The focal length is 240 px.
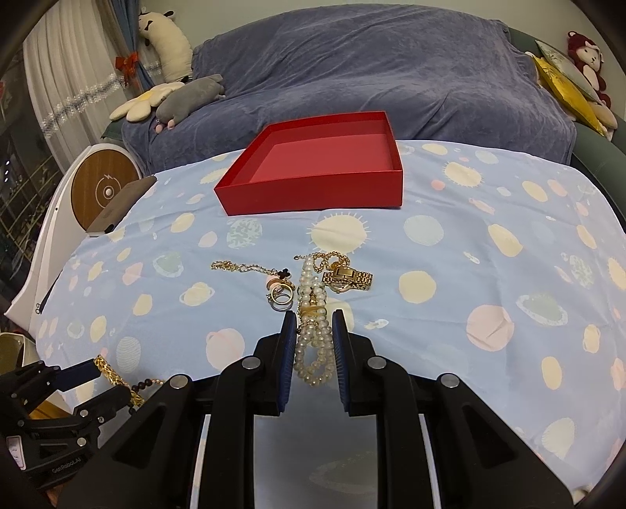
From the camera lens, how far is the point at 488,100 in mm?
584

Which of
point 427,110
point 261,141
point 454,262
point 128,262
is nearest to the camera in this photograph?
point 454,262

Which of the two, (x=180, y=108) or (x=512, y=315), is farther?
(x=180, y=108)

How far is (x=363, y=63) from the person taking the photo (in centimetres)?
86.6

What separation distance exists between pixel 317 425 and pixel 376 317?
0.101 metres

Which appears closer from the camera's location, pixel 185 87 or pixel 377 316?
pixel 377 316

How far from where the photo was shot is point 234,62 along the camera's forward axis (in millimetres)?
1094

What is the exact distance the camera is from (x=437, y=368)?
151 mm

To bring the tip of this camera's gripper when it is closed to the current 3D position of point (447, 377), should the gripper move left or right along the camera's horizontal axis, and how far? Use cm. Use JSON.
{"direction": "right", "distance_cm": 4.2}

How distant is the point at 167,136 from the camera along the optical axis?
0.942 m

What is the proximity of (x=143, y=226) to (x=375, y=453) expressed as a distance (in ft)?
1.569

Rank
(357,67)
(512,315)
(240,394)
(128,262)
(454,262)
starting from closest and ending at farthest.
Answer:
1. (240,394)
2. (512,315)
3. (454,262)
4. (128,262)
5. (357,67)

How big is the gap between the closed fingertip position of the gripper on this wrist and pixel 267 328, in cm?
9.1

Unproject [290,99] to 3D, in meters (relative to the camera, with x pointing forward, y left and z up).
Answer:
(0.792, 0.090, 0.600)

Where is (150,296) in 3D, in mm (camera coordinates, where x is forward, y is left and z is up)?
(255, 209, -54)

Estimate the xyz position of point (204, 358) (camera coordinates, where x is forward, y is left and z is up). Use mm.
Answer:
(192, 101, -96)

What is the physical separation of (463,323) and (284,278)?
0.174 metres

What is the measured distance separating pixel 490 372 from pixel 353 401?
157 millimetres

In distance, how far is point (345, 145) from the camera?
408 millimetres

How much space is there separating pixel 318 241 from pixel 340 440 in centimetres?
19.6

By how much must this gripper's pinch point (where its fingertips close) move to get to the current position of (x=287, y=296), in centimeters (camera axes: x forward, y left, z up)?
(9.5, 2.5, -0.3)

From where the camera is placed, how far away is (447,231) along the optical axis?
0.239 m

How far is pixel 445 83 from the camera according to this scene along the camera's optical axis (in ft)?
2.305

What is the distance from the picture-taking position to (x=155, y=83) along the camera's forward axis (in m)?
1.170

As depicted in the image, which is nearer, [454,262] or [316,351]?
[316,351]

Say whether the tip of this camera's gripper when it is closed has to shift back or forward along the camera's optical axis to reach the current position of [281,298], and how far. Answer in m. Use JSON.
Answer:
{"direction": "forward", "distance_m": 0.094}

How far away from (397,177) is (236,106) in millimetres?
956
